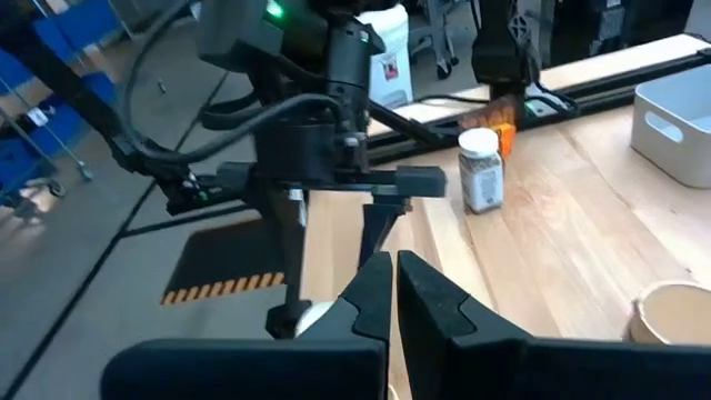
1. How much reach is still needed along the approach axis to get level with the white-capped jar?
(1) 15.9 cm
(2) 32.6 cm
2
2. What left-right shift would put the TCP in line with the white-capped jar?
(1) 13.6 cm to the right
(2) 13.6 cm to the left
1
